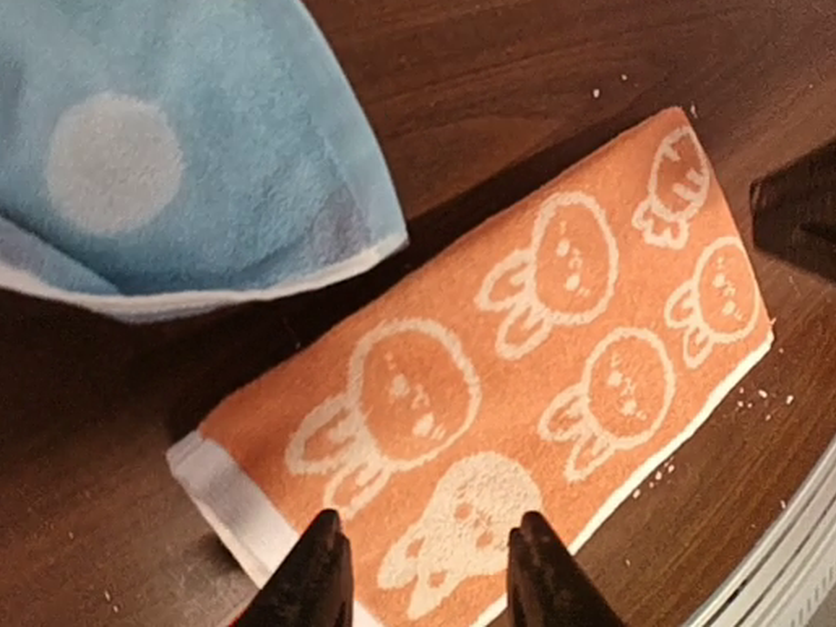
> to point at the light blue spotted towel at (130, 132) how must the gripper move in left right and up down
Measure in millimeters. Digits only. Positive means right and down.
-91, -60
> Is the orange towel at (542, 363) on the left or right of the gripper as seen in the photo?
right
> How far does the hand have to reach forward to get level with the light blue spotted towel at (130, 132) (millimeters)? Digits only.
84
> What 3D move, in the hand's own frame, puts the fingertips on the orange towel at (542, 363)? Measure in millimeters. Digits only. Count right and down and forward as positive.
40, 26, 93
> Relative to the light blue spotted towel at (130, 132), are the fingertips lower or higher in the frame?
lower
